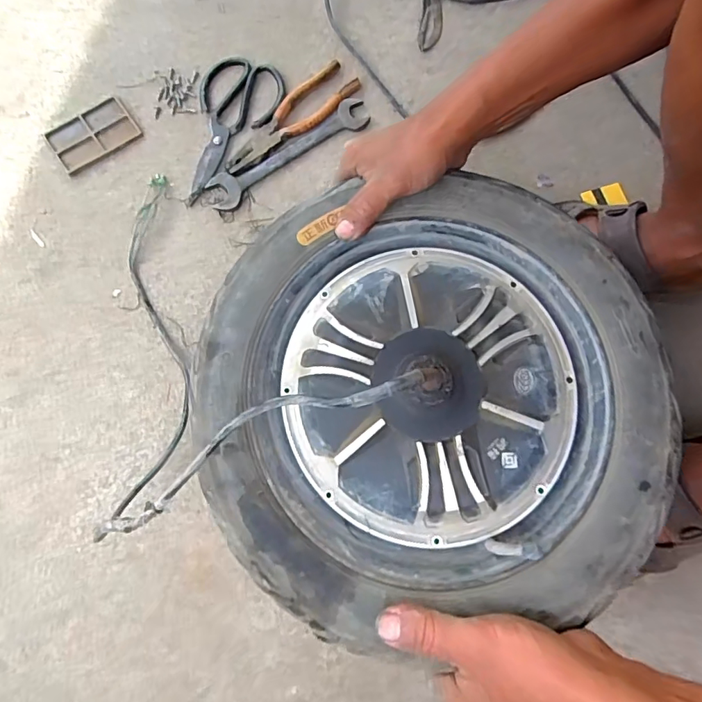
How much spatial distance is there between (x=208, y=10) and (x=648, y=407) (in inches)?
25.45

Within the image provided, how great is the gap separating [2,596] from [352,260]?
1.432 feet

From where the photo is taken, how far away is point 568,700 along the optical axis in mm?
304

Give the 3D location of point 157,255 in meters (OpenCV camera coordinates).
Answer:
(-0.216, -0.112, 0.541)

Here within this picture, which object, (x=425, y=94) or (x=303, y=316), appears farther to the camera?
(x=425, y=94)

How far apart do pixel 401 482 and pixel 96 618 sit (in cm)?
32.6

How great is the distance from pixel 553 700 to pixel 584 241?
0.957ft

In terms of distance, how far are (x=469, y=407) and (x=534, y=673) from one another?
5.90 inches

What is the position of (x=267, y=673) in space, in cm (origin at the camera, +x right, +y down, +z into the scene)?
(-7.3, 27.4, 48.9)

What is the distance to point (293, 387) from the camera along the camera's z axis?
386mm

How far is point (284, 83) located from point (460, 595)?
0.547m

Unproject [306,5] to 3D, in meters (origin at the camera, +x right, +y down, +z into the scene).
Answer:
(-0.058, -0.453, 0.578)

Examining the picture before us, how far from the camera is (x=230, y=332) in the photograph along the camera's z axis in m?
0.392

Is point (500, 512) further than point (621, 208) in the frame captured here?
No

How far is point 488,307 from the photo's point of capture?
0.369m

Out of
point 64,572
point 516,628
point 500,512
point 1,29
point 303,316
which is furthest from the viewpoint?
point 1,29

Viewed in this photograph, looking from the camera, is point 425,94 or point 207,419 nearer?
point 207,419

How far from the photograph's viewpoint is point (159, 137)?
0.553 m

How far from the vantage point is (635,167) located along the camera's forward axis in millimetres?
557

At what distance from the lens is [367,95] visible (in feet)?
1.844

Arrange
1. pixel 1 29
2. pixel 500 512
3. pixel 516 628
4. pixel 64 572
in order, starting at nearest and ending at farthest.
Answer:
1. pixel 516 628
2. pixel 500 512
3. pixel 64 572
4. pixel 1 29

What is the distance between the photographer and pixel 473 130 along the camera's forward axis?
365 millimetres

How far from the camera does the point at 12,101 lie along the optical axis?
1.786 feet
